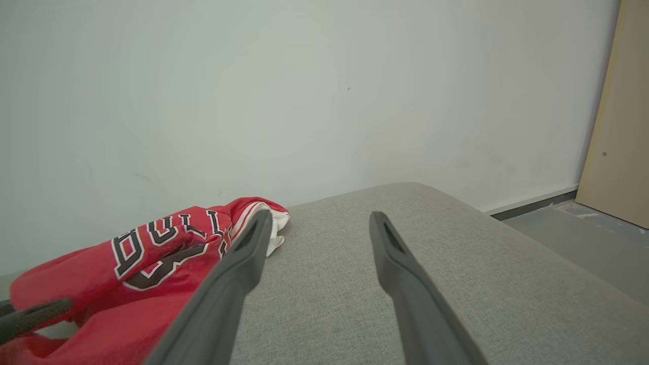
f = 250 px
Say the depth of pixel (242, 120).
57.9 centimeters

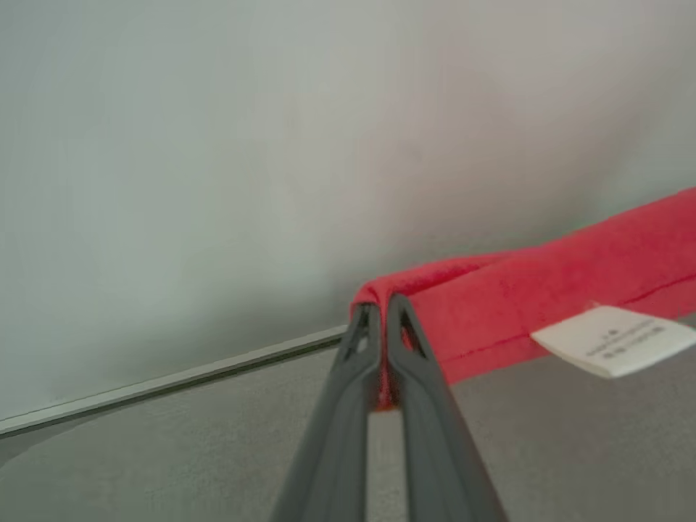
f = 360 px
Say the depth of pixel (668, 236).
11.0 centimeters

